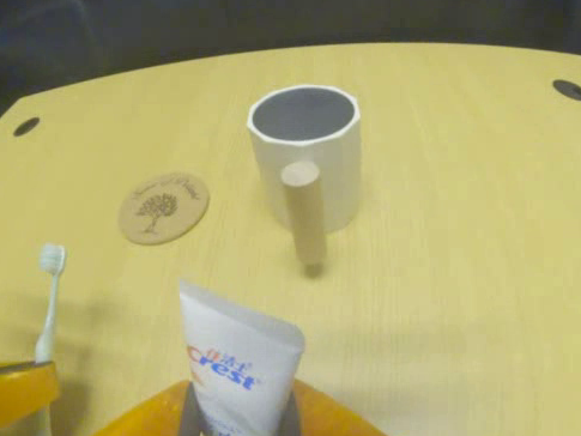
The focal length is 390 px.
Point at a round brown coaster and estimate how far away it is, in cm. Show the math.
Pixel: (165, 205)
Edge pixels: (121, 229), (206, 187)
Apparent size = sqrt((206 - 121)^2 + (229 - 187)^2) = 95 px
True size: about 9.1 cm
Distance = focal length * true size / apparent size = 390 * 9.1 / 95 = 37.4 cm
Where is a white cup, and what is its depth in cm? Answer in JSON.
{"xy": [303, 117], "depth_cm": 28.6}
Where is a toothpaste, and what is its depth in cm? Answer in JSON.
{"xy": [244, 345], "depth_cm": 10.7}
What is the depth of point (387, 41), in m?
0.549
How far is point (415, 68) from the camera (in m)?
0.447
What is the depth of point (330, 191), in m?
0.258
